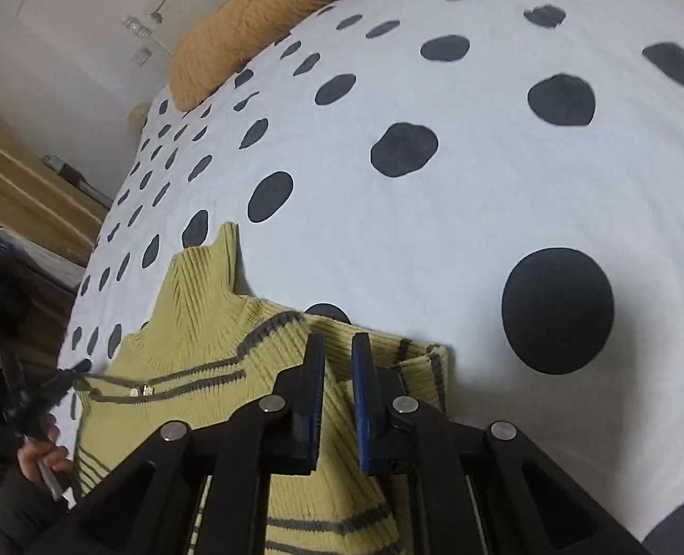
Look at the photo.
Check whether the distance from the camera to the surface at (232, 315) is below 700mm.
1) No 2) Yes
2) Yes
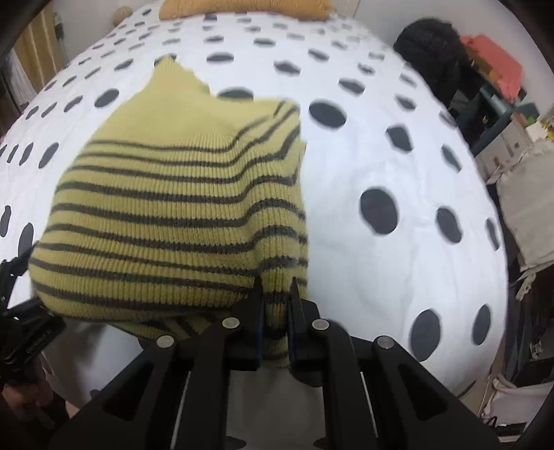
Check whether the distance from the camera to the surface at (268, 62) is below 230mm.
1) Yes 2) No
2) No
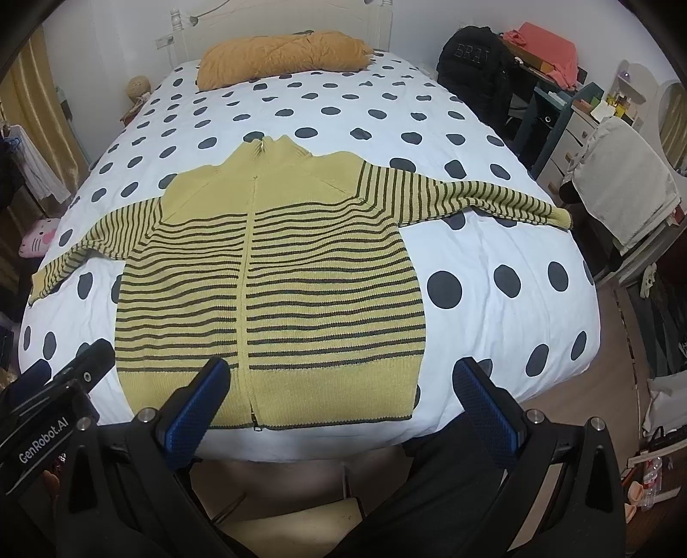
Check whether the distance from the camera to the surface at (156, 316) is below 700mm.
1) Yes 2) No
1) Yes
